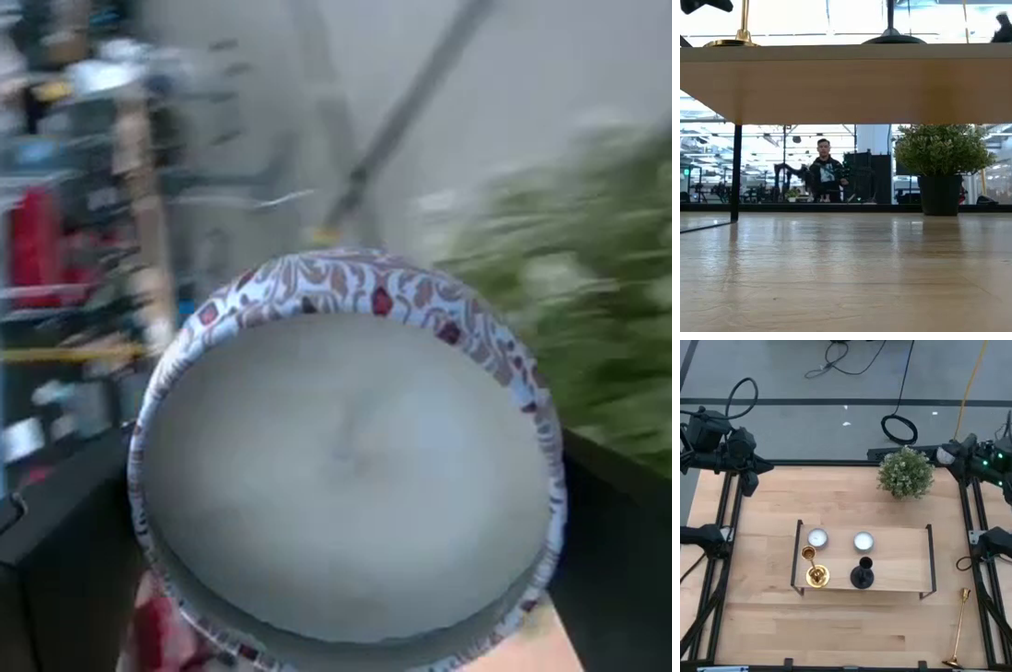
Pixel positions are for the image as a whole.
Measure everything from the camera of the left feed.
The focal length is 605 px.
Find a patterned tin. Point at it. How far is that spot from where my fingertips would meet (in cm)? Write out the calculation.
Where the fingertips would meet: pixel (329, 442), depth ≈ 10.9 cm
Patterned tin: pixel (344, 458), depth ≈ 9.3 cm
Forward = object depth - fingertip depth = 9.3 - 10.9 = -1.6 cm
Right of the fingertips ≈ 0.1 cm
Down from the fingertips ≈ 0.0 cm
Total distance = sqrt(forward^2 + right^2 + down^2) = sqrt((-1.6)^2 + 0.1^2 + 0.0^2) = 1.6 cm
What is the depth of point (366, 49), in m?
2.17
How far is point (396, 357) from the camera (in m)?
0.09
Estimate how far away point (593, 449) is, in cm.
8.8
